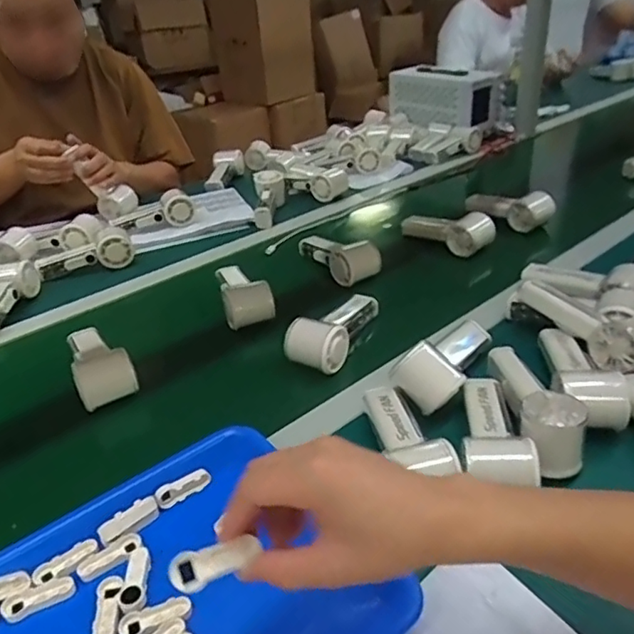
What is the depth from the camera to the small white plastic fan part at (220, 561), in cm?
32.4
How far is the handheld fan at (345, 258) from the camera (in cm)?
86.9
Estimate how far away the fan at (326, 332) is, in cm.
70.1
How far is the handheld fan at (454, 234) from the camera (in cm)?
93.6
